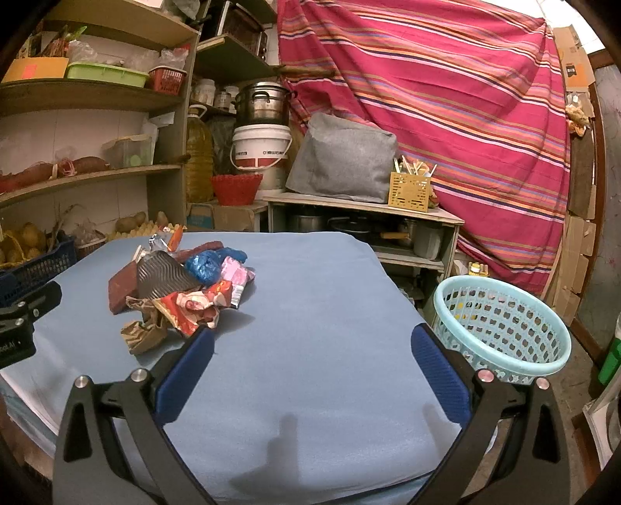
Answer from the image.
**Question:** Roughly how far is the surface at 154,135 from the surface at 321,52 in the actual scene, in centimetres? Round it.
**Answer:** 97 centimetres

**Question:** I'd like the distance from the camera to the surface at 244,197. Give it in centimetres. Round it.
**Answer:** 93 centimetres

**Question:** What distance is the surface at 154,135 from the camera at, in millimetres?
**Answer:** 762 millimetres

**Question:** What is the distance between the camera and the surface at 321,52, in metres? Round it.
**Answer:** 0.96 metres

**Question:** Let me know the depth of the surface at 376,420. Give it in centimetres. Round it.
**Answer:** 15 centimetres

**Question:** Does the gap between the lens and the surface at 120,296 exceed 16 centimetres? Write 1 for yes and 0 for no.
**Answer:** 1

